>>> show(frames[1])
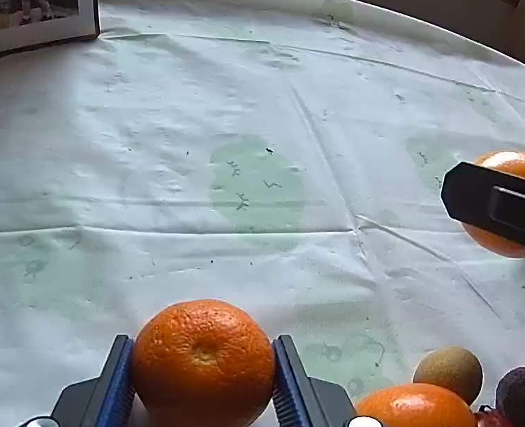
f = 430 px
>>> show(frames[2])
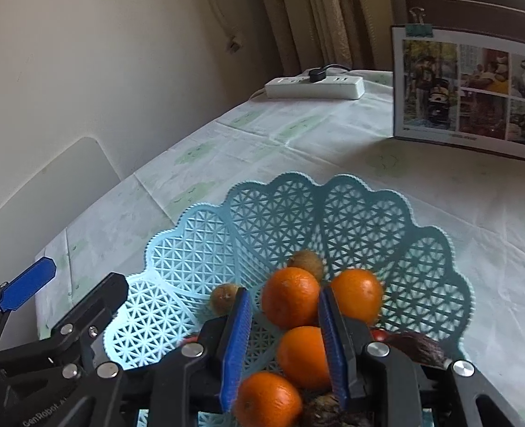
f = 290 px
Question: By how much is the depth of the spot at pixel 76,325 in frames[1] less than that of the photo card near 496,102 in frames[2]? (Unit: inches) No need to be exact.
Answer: 4 inches

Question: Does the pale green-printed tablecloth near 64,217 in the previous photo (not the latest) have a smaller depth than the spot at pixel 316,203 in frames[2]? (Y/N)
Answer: Y

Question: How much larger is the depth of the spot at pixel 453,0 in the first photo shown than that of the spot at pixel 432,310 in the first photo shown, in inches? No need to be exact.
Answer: 21 inches

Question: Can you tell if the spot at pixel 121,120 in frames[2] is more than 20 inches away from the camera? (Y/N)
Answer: Y

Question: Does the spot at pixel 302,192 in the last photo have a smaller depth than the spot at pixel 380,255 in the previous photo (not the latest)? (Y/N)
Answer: N

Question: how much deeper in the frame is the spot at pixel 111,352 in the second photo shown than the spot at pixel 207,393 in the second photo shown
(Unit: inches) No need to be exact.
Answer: 3 inches

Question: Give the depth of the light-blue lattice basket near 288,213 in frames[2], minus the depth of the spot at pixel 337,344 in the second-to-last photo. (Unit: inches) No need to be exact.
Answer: 3 inches

